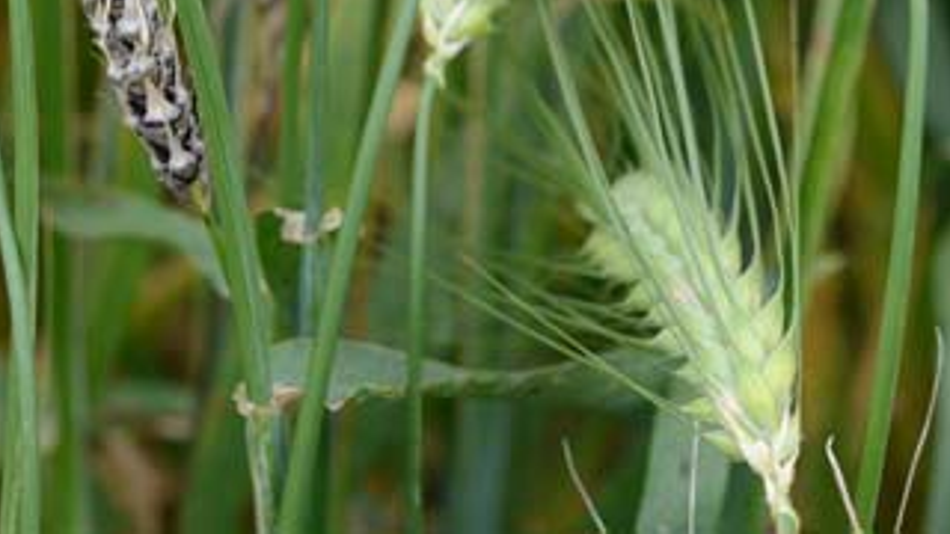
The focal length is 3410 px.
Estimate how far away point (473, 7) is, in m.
0.514
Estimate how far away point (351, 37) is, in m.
0.636
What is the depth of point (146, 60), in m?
0.460
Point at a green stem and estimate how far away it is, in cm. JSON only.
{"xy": [841, 57], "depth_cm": 52.1}
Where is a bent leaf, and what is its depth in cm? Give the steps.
Position in the image: (437, 378)
Endpoints: (271, 372), (648, 363)
Apparent size = sqrt((648 - 271)**2 + (372 - 363)**2) = 377 px
Physical size ~ 5.8 cm
Distance from the camera = focal length * physical size / apparent size = 3410 * 5.8 / 377 = 52.5 cm
